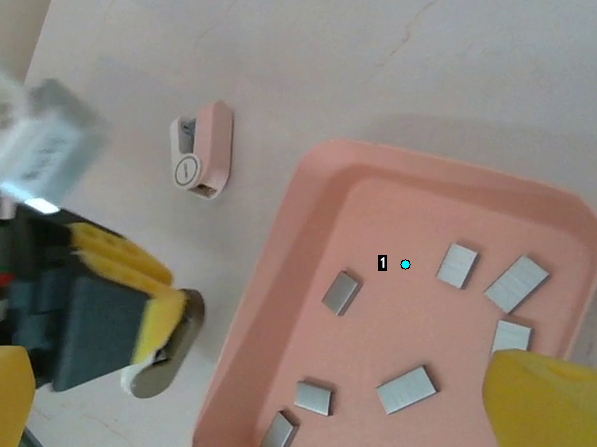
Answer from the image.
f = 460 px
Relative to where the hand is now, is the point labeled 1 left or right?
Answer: right
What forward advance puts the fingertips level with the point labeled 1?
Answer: About 0.118 m along the axis.
